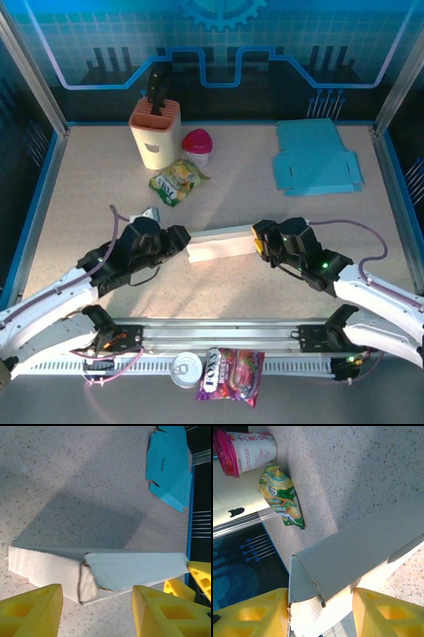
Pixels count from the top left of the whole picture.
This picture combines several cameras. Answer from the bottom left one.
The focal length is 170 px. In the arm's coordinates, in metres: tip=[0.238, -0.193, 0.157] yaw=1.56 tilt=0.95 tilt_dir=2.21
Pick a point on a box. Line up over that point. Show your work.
Box: pixel (130, 569)
Going straight down, the gripper lands at: (79, 589)
Offset right in the picture ≈ 0.045 m
Offset up in the picture ≈ 0.007 m
Picture right, in the arm's axes = (cos(yaw), sin(yaw)) = (cos(1.56), sin(1.56)) = (0.011, 1.000)
Picture up, in the arm's axes = (-sin(yaw), cos(yaw)) = (-1.000, 0.011)
Move = offset right × picture right + offset up × picture up = 0.045 × (0.011, 1.000) + 0.007 × (-1.000, 0.011) = (-0.007, 0.045) m
Target = tip + move = (0.238, -0.193) + (-0.007, 0.045) = (0.231, -0.148) m
Length of the move = √((-0.007)² + 0.045²) = 0.046 m
Lined up before the move (within 0.02 m)? 0.046 ≥ 0.02, so no
